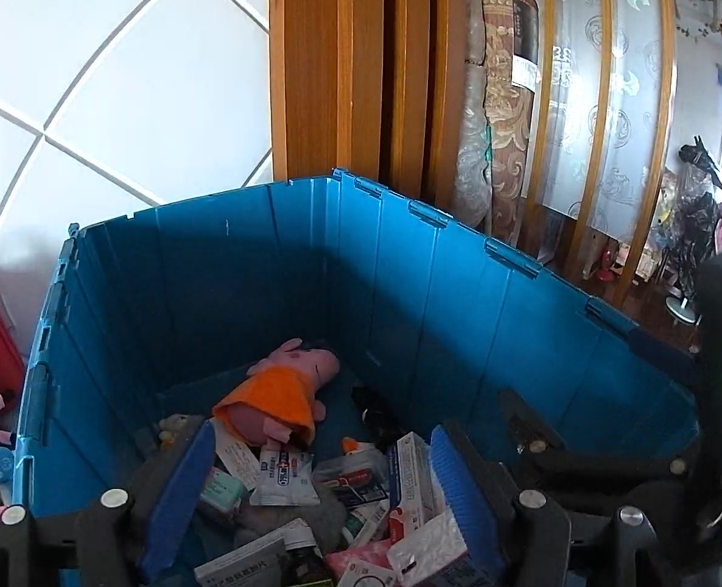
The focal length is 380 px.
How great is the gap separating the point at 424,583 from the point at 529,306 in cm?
24.7

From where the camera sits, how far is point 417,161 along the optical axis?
83.0 centimetres

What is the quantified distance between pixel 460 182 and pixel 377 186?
0.594 metres

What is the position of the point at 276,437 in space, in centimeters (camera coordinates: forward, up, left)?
(40.9, -16.8, 9.7)

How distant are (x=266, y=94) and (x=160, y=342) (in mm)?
510

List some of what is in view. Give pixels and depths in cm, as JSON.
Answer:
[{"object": "orange dress", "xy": [282, 395], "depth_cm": 44.0}, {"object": "big blue plastic crate", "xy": [473, 304], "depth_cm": 37.5}, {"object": "white sachet", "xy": [286, 478], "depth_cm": 37.5}]

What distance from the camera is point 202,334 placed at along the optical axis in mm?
527

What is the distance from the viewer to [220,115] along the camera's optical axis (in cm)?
62.2

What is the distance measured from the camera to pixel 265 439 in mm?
418

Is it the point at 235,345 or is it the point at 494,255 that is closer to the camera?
the point at 494,255

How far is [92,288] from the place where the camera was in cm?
32.9

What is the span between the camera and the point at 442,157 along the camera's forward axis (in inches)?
34.62

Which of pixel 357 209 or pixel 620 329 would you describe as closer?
pixel 620 329

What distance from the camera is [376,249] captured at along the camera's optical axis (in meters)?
0.496

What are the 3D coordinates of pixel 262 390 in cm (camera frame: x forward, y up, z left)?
(44.1, -11.8, 12.0)

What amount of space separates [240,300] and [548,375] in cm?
42.9

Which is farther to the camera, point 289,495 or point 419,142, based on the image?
point 419,142

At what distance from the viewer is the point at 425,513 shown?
1.011ft
